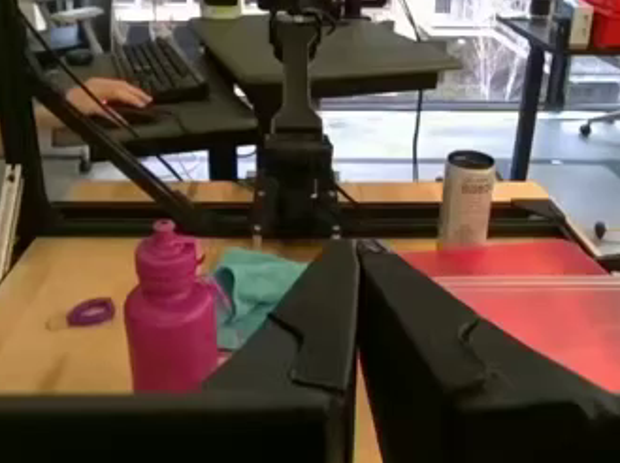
In this picture, the purple bottle is left of the gripper or right?
(A) right
(B) left
Answer: (B)
How far must you still advance to be level with the purple bottle?
(A) 147mm
(B) 568mm
(C) 75mm
(D) 289mm
Answer: (D)
Find the gripper-frame vertical offset from the pointing axis to the purple bottle.
(A) up: 206mm
(B) down: 206mm
Answer: (B)
